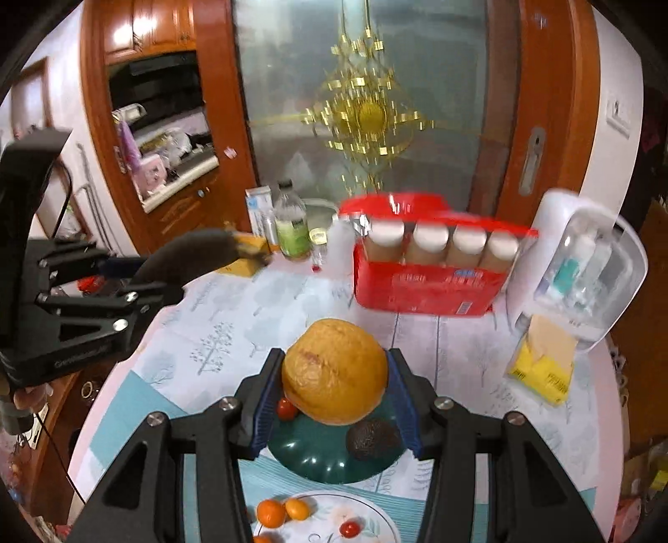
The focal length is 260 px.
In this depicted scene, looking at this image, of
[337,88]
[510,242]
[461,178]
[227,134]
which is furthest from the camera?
[227,134]

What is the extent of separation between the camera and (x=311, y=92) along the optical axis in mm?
432

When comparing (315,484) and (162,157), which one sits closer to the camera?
(315,484)

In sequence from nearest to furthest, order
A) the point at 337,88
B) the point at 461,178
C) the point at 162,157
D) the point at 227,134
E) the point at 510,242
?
1. the point at 510,242
2. the point at 337,88
3. the point at 461,178
4. the point at 227,134
5. the point at 162,157

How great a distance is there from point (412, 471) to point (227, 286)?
1.765ft

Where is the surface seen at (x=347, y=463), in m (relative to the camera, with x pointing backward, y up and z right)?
(-0.296, -0.248, 0.017)

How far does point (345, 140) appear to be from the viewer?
1.624ft

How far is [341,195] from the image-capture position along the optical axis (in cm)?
60.5

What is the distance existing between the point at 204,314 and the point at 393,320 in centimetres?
40.5

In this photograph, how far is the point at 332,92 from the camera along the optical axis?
1.387ft

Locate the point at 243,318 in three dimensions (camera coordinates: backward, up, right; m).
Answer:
(-0.502, -0.064, -0.190)

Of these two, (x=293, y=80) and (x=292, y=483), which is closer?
(x=292, y=483)

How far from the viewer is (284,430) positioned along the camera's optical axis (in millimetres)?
336

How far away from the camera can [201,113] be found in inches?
64.37

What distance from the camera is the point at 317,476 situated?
274 millimetres

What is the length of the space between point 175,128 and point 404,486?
1.931 meters

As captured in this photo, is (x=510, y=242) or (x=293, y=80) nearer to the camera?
(x=510, y=242)

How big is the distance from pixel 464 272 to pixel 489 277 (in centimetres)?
4.9

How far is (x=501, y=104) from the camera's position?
330 mm

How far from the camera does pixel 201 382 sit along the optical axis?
39.8 cm

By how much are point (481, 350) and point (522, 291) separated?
137 mm

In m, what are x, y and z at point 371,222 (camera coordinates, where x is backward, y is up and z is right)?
(-0.371, 0.096, 0.054)

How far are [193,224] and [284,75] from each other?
4.129 ft
